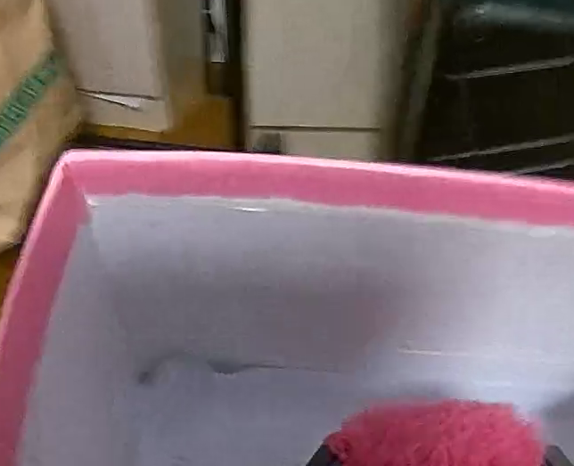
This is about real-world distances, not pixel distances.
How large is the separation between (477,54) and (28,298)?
603 millimetres

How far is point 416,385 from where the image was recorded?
0.193 meters

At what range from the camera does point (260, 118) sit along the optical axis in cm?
102.8

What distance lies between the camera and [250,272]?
15.6 centimetres

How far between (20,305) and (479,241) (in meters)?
0.094

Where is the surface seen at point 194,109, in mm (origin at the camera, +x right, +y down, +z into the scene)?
(-183, -239, 1270)

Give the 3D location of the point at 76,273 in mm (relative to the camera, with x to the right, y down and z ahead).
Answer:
(-45, 8, 138)

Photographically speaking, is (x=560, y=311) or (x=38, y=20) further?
(x=38, y=20)

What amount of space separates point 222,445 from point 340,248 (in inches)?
3.29

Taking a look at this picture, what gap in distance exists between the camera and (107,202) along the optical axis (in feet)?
0.460

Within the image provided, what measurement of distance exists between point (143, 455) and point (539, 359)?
0.121 m

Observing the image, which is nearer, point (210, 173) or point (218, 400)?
point (210, 173)

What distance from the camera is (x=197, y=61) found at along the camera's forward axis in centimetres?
121.5

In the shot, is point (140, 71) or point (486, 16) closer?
point (486, 16)

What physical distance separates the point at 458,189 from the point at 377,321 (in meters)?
0.051

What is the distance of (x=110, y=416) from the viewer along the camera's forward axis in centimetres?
16.5

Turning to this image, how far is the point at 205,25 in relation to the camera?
1.188m

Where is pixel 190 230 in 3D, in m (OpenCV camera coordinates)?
(-0.021, -0.001, 0.145)

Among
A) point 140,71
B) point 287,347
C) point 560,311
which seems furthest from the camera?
point 140,71

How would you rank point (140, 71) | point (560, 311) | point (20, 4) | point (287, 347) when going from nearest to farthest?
1. point (560, 311)
2. point (287, 347)
3. point (20, 4)
4. point (140, 71)

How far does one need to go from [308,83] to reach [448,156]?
0.303m

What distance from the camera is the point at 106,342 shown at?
16.3 cm

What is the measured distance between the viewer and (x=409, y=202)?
0.134 m
